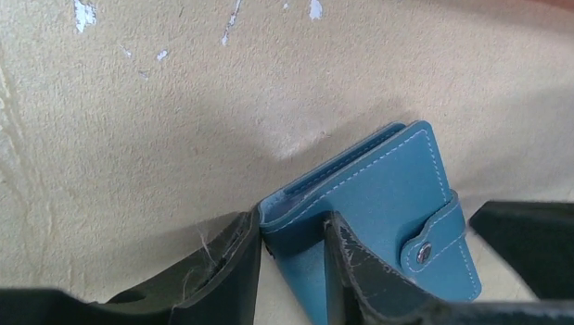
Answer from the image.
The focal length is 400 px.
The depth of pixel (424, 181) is 157 mm.
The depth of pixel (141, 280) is 146 mm.
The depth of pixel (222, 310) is 80 mm.
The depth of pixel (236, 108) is 138 mm.
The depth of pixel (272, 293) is 170 mm.
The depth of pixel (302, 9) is 134 mm.
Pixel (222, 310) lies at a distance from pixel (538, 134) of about 196 mm.
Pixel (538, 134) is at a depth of 202 mm.
